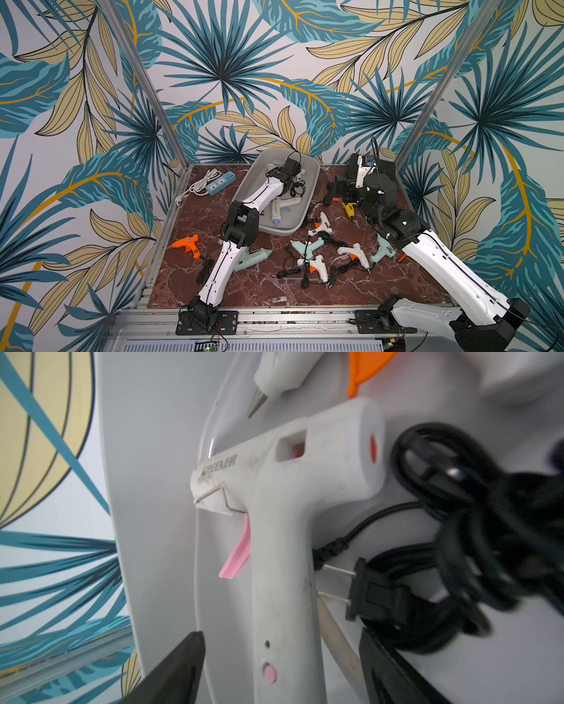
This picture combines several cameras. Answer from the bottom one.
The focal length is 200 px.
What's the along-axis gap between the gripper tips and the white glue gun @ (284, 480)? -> About 35mm
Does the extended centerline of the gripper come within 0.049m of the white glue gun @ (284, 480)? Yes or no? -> No
